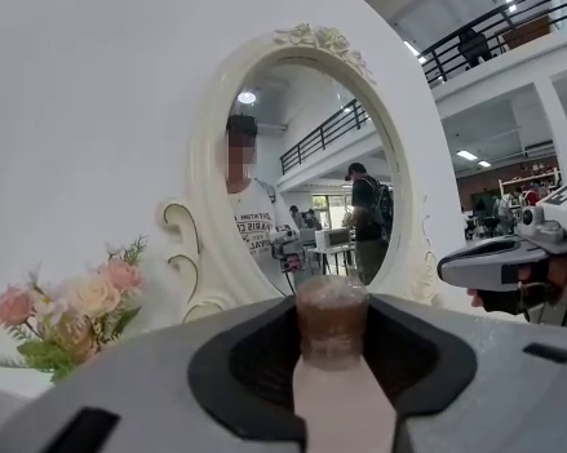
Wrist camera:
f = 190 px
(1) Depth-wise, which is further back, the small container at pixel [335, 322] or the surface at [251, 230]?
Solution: surface at [251, 230]
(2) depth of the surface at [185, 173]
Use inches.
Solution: 9.7
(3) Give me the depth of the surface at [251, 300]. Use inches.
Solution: 10.5
